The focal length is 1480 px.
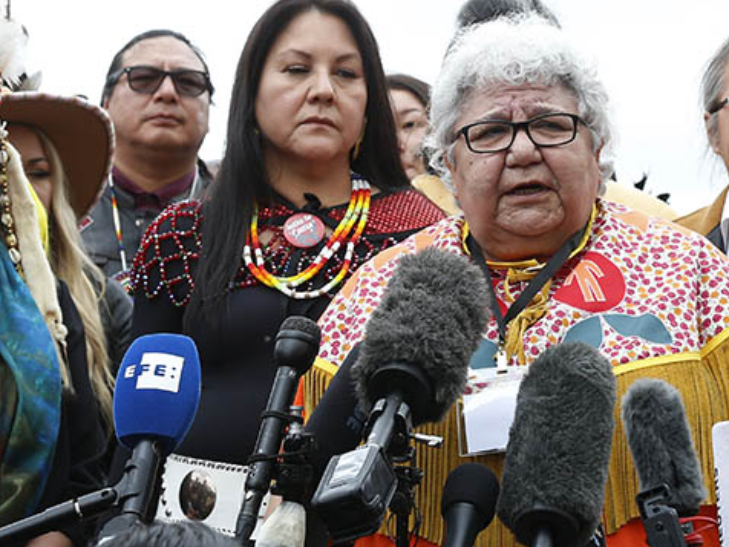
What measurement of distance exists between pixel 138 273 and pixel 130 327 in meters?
0.16

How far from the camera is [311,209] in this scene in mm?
4367

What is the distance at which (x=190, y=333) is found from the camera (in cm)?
414

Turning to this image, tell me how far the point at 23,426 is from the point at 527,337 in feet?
4.57

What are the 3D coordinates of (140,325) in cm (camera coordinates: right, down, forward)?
(-63, 15, 428)

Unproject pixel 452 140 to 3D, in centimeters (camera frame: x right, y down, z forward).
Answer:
(20, -31, 340)

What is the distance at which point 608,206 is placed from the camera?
353 cm

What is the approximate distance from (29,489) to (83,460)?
27 cm

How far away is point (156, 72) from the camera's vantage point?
559 cm

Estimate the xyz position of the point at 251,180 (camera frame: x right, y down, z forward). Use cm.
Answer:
(-33, -27, 437)

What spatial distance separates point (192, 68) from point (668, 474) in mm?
3610

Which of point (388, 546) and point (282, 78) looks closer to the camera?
point (388, 546)

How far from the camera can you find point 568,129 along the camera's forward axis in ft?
10.8

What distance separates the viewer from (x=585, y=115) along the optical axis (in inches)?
132

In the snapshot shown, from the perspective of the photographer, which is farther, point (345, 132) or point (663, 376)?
point (345, 132)

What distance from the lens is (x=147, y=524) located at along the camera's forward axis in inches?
80.7

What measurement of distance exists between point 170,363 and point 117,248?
10.1 ft

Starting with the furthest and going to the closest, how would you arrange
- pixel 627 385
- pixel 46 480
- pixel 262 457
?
pixel 46 480 → pixel 627 385 → pixel 262 457

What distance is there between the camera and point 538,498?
231cm

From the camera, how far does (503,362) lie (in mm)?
3125

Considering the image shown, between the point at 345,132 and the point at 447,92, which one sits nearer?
the point at 447,92

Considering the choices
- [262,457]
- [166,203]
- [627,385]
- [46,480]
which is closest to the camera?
[262,457]

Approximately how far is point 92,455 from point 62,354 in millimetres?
285
